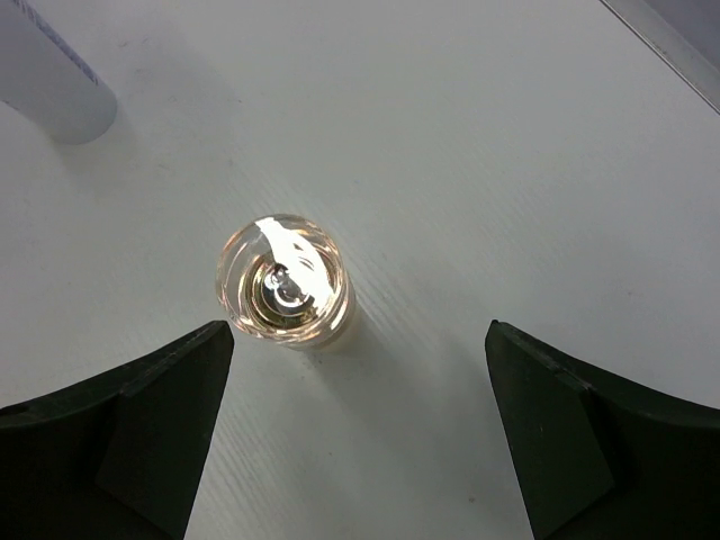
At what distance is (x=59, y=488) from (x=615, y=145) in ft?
0.931

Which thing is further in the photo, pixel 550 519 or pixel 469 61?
pixel 469 61

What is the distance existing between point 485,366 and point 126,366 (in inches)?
6.80

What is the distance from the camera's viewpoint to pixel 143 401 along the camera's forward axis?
90 mm

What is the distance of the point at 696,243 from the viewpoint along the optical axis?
9.27 inches

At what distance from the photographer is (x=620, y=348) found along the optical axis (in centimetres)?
22.5

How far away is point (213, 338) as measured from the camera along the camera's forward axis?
13.2cm

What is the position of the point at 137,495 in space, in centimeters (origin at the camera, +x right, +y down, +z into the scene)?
(-4.4, 4.6, 8.9)

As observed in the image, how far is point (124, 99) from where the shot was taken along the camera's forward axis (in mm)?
261

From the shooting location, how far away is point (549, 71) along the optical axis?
259 millimetres

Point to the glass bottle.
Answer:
(284, 281)

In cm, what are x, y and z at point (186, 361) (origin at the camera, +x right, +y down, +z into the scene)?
(-4.3, 2.4, 11.2)

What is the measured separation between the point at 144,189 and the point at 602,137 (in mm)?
261

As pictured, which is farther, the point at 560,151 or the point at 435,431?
the point at 560,151

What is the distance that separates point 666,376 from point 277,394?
0.646ft

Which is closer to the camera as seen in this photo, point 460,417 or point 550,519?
point 550,519

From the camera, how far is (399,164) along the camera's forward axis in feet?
0.814

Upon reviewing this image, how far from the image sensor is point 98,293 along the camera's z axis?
0.777 ft
